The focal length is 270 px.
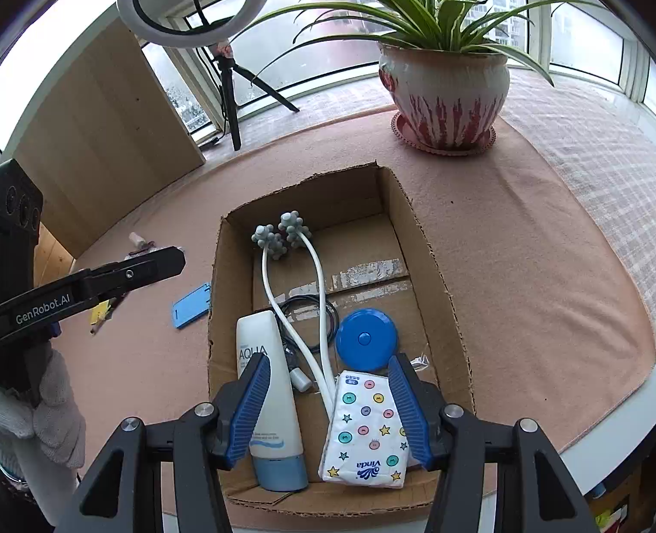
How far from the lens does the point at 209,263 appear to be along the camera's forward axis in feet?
1.03

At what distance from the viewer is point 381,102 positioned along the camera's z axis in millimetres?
414

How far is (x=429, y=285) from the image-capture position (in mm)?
180

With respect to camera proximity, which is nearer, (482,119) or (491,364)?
(491,364)

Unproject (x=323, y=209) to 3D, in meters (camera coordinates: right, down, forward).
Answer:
(-0.004, -0.057, 0.261)

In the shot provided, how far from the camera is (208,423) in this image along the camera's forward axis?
2.48 inches

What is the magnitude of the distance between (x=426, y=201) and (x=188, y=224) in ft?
1.11

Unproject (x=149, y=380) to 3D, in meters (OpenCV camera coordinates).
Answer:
(-0.222, 0.136, 0.252)

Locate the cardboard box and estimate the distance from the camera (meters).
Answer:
(417, 232), 0.185 meters

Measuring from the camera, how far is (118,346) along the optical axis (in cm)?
29.7

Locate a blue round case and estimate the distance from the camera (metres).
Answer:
[366, 339], 0.198 metres

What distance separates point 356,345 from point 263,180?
0.28 m

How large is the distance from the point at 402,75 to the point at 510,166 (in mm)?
178

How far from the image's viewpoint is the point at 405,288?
22.3cm

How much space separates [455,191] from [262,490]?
0.34 meters

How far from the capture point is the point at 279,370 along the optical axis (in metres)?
0.18

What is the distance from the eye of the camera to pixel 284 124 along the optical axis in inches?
17.91

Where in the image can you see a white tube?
(268, 396)

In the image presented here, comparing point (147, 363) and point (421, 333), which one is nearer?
point (421, 333)

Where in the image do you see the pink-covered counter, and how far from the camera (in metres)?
(542, 293), 0.185 metres

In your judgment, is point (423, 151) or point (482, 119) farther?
point (423, 151)
